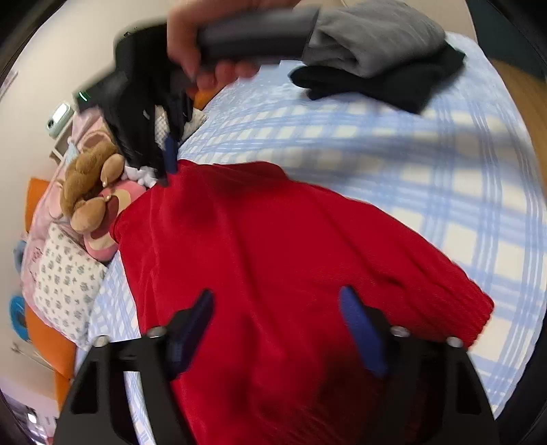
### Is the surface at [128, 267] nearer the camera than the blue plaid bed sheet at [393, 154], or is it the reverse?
blue plaid bed sheet at [393, 154]

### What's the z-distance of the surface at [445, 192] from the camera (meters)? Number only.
0.126

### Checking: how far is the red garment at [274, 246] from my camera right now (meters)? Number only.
0.174

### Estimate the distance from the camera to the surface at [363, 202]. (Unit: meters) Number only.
0.157

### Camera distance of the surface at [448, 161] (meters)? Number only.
0.132

